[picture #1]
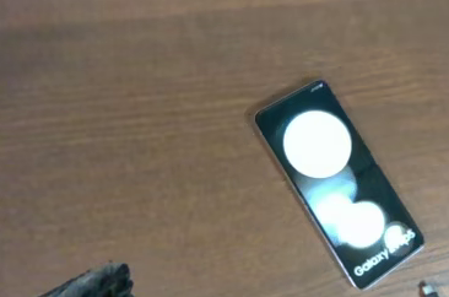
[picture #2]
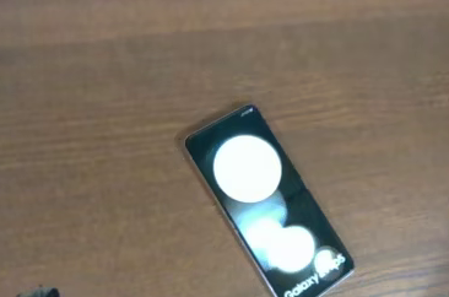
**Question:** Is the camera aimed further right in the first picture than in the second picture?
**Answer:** no

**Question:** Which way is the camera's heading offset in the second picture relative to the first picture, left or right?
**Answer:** right

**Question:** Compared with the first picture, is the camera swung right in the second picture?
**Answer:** yes

